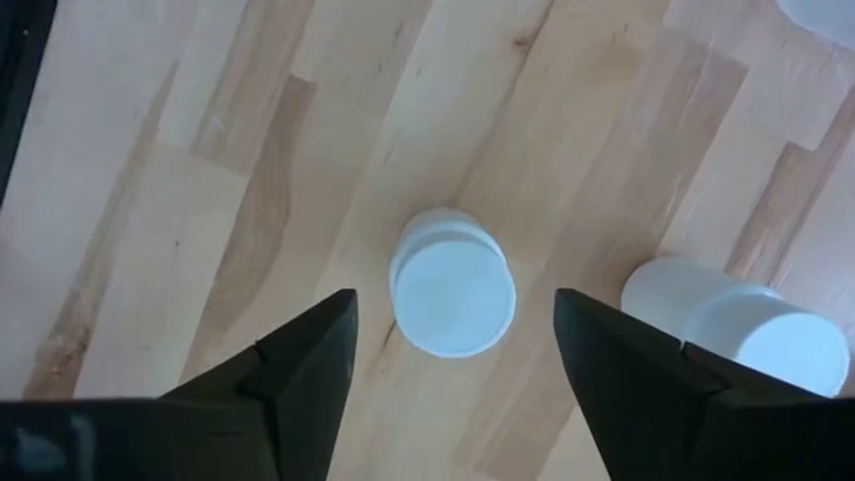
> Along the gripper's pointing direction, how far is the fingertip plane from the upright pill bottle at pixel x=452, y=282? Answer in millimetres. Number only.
15
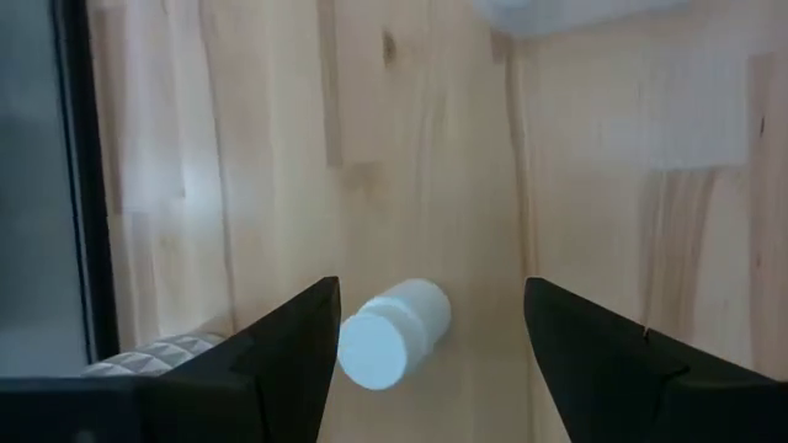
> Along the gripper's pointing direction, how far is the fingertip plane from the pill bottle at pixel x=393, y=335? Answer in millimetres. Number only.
59
